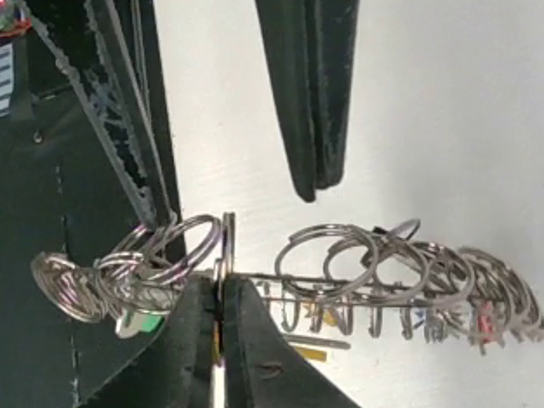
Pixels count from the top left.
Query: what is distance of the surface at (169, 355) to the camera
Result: Its depth is about 101 millimetres.
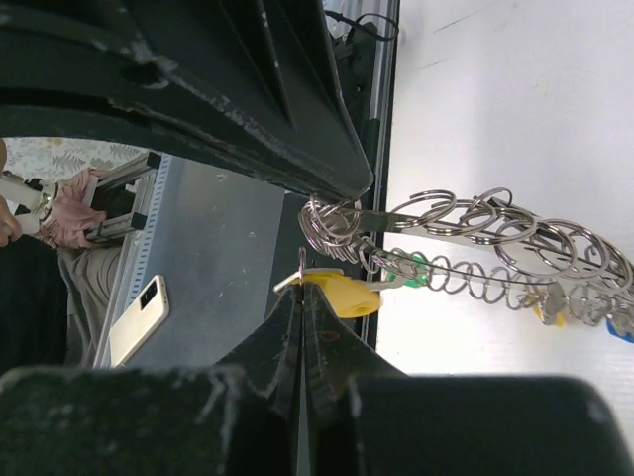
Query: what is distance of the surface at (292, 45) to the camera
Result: Its depth is about 125 millimetres.
